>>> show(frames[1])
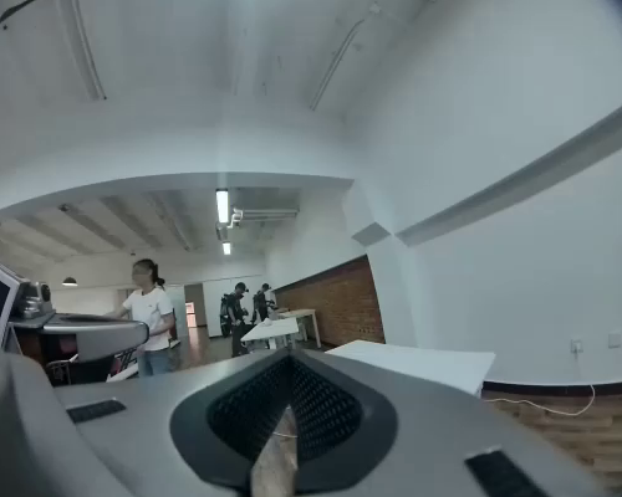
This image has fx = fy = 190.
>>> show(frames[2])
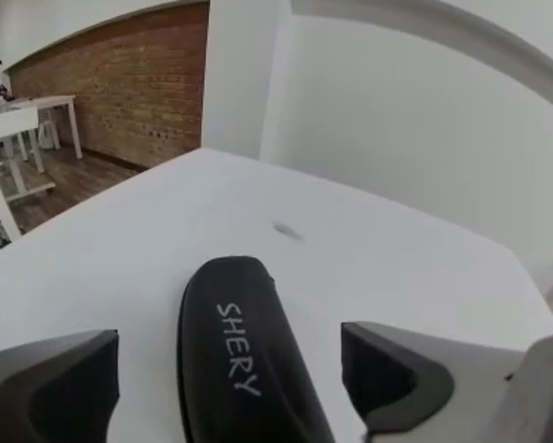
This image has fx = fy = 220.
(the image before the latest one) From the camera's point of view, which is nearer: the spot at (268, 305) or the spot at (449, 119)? spot at (449, 119)
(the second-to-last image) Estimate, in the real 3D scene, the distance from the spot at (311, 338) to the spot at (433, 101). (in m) 3.92
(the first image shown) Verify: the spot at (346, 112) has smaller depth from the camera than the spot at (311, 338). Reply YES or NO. YES.
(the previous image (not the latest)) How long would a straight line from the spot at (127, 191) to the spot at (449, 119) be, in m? 2.51
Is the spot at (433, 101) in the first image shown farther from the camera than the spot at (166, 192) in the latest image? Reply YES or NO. YES.
